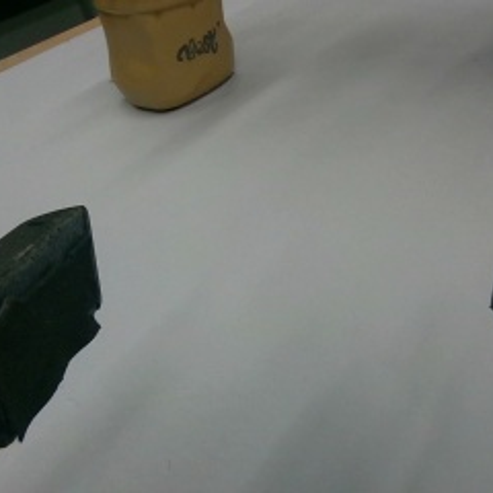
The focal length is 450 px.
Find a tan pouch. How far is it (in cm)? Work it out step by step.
Position in the image: (169, 38)
Edge pixels: (109, 55), (233, 55)
Span in the image = 233 - 109 = 124 px
Actual span ~ 7.9 cm
Distance from the camera = focal length * actual span / span in the image = 450 * 7.9 / 124 = 28.7 cm
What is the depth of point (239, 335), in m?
0.16
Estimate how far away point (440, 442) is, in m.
0.13
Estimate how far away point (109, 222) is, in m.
0.22
